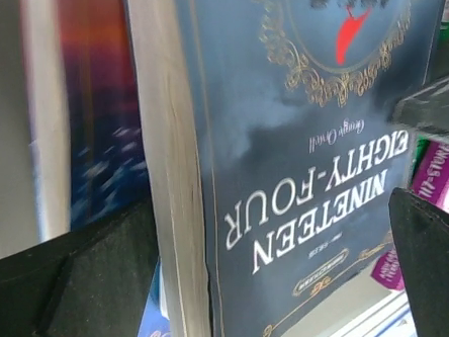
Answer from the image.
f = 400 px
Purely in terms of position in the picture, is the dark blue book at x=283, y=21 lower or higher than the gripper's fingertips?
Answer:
Higher.
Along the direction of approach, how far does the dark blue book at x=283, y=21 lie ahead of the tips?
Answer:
Roughly 21 millimetres.
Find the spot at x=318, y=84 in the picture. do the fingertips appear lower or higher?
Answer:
Lower.
